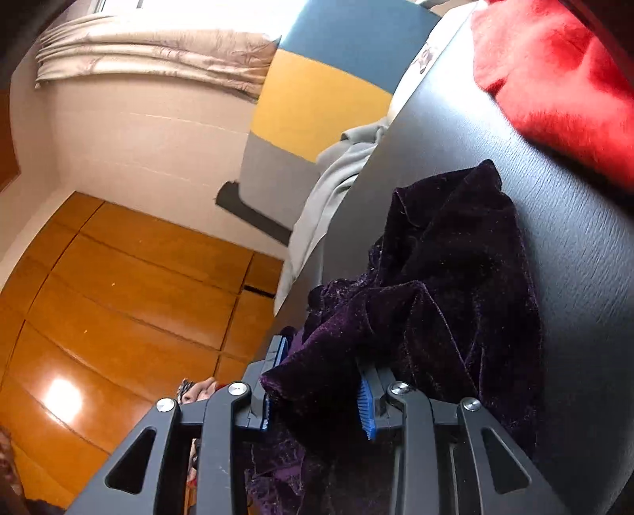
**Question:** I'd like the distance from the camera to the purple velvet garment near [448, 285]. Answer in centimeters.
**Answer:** 10.9 centimeters

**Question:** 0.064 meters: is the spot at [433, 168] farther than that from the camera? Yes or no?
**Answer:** Yes

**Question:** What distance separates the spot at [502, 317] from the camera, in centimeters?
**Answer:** 8.4 centimeters

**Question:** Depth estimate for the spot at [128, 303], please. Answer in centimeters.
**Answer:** 111.9 centimeters

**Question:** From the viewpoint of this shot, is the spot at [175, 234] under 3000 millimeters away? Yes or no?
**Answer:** Yes

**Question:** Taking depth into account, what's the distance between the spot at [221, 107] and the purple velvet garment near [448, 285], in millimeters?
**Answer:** 1273 millimeters

